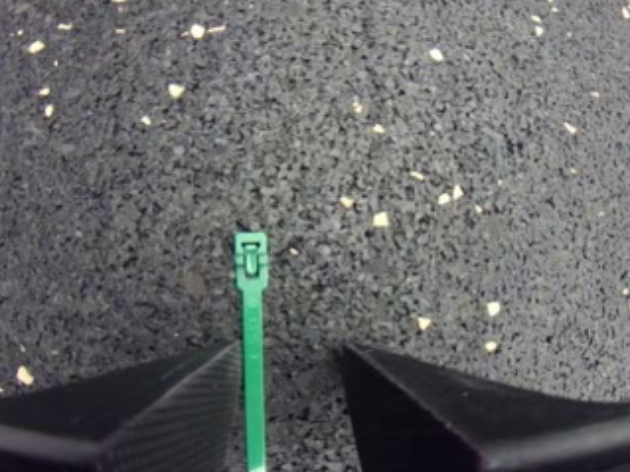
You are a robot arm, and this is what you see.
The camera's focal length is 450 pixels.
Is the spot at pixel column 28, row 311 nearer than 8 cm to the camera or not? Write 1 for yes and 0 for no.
0
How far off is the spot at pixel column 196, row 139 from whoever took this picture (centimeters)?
12.1 cm
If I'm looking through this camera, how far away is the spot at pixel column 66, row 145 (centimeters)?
11.7 cm
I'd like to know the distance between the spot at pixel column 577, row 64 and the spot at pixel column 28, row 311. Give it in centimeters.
20.6 cm
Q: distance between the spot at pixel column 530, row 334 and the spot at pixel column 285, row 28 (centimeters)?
12.1 cm
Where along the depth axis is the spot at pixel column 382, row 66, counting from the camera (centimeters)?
13.1 cm
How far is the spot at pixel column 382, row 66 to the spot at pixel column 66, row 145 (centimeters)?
9.9 cm
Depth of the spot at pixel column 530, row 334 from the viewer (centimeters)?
12.4 cm
